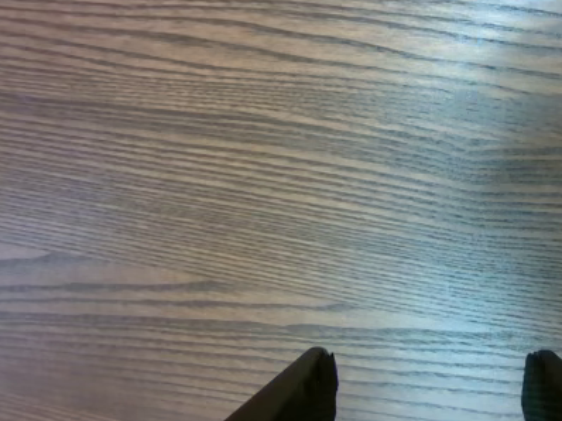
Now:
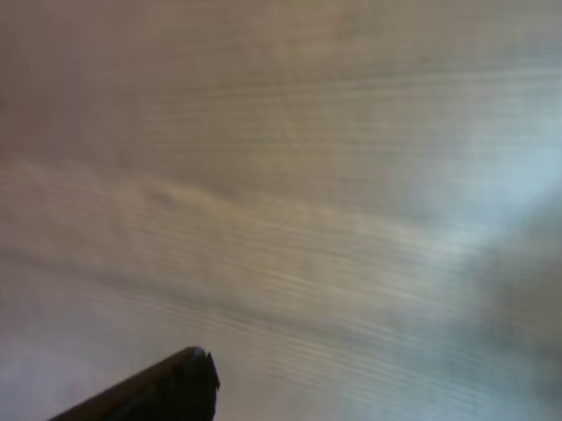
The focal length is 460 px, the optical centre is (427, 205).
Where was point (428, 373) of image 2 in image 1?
[367, 161]
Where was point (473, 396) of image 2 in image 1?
[428, 183]
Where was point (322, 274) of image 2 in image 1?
[205, 43]
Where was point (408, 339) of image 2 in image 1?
[335, 119]
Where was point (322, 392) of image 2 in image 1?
[239, 202]
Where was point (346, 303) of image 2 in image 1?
[245, 79]
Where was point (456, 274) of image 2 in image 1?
[389, 15]
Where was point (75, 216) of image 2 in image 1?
out of view
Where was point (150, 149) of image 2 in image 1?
out of view
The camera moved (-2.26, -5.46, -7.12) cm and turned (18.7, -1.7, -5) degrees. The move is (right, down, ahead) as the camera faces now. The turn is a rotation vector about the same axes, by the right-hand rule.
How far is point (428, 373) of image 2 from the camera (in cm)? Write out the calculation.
Same point in image 1: (367, 161)
Lens distortion: small
Without the rotation = (367, 161) rotated by (-18.7, 1.7, 5) degrees = (377, 308)
Parallax in y = 308 - 373 = -65 px
Pixels from centre = 308 - 205 = 103 px
Depth = (focal length · move down - pixels from centre · move ahead) / parallax = (460 · (-5.46) - 103 · (-7.12)) / (-65) = (-2511.6 - (-733.36)) / (-65) = -1778.24 / (-65) = 27.4 cm
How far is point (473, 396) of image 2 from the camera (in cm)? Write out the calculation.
Same point in image 1: (428, 183)
Lens distortion: small
Without the rotation = (428, 183) rotated by (-18.7, 1.7, 5) degrees = (437, 337)
Parallax in y = 337 - 396 = -59 px
Pixels from centre = 337 - 205 = 132 px
Depth = (focal length · move down - pixels from centre · move ahead) / parallax = (460 · (-5.46) - 132 · (-7.12)) / (-59) = (-2511.6 - (-939.84)) / (-59) = -1571.76 / (-59) = 26.6 cm
